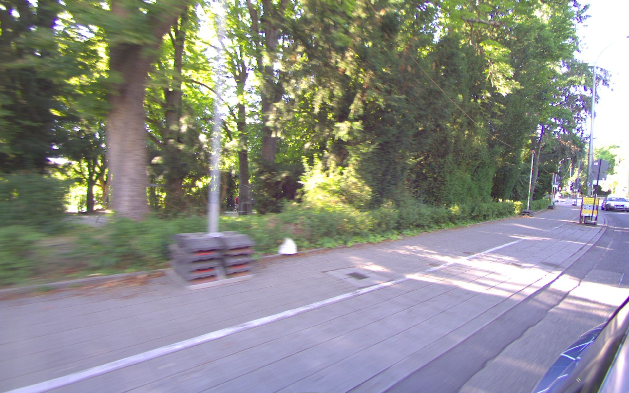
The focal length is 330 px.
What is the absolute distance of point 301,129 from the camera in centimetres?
969

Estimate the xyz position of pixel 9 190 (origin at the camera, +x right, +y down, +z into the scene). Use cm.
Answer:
(-476, -3, 515)

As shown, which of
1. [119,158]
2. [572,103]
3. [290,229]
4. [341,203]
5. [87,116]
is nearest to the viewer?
[87,116]

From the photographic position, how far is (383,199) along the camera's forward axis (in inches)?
366

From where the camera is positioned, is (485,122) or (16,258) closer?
(16,258)

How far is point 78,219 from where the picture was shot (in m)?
5.69

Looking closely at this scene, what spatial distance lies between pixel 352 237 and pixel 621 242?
8854 millimetres

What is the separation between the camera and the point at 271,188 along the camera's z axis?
12.0 meters

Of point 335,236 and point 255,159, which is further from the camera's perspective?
point 255,159

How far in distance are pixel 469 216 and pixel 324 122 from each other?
23.9ft

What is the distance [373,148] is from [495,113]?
381 inches

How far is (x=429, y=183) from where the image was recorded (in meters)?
12.2

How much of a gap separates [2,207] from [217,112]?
11.8 feet

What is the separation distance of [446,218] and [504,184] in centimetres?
1063

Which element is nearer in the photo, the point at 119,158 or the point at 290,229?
the point at 119,158

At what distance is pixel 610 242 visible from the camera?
9772mm

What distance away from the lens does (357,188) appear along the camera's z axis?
28.1 ft

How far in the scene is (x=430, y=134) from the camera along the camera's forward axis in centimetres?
1041

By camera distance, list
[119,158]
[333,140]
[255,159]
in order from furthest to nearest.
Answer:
[255,159] > [333,140] > [119,158]

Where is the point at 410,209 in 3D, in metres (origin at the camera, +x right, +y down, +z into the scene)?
(3.12, 0.49, 10.11)

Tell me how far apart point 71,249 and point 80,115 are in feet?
8.39

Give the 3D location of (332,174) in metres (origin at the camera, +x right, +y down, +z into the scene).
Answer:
(0.68, -0.53, 9.90)

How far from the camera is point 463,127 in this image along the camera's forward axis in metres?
13.0
